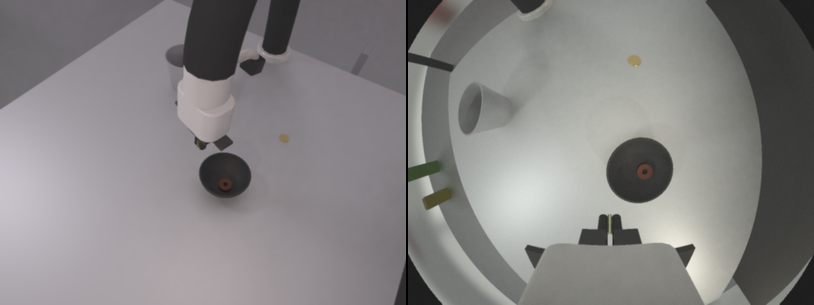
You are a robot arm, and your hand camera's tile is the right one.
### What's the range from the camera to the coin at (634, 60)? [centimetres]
20.3 centimetres

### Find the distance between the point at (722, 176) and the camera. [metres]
0.228 metres

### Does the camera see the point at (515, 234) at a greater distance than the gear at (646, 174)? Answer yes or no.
Yes

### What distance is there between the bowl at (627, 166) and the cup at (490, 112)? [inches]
9.5 inches

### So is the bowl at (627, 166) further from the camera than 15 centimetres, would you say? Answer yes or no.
Yes

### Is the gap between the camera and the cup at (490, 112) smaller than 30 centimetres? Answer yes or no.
Yes

